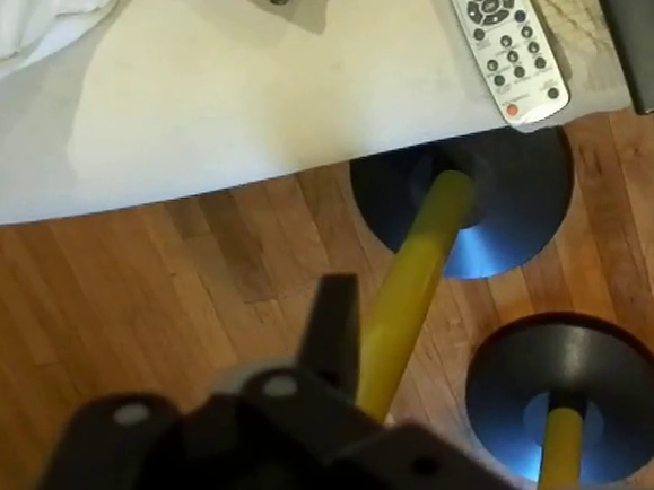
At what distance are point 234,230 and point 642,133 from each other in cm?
69.2

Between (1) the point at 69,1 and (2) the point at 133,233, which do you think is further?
(2) the point at 133,233

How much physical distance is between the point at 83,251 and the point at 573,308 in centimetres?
88.3

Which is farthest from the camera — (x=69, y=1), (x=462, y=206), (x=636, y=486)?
(x=636, y=486)

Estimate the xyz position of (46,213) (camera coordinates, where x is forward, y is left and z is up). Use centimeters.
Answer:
(73.4, 23.5, 2.7)

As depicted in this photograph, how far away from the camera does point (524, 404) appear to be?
1.406 metres

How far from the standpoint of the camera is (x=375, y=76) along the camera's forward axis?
569mm

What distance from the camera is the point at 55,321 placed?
5.504ft

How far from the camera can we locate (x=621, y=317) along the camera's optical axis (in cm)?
130.9

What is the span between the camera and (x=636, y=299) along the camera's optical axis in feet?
4.217

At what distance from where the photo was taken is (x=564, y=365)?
134.2 cm

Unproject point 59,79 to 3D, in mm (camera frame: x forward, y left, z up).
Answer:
(630, 194, 122)

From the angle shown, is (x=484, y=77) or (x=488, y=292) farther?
(x=488, y=292)

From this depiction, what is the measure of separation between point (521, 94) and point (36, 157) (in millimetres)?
380

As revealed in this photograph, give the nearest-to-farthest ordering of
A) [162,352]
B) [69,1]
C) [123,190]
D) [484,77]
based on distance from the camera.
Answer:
[484,77]
[69,1]
[123,190]
[162,352]

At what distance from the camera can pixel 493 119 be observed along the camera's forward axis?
1.911 feet

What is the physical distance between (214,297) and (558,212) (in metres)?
0.655

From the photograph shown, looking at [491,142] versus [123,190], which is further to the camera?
[491,142]

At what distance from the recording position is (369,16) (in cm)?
54.9

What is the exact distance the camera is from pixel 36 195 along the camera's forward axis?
27.72 inches

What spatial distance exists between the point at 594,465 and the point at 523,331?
291 millimetres

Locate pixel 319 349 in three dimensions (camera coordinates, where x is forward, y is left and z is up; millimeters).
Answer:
(130, 1, -16)

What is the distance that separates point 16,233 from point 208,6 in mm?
1131
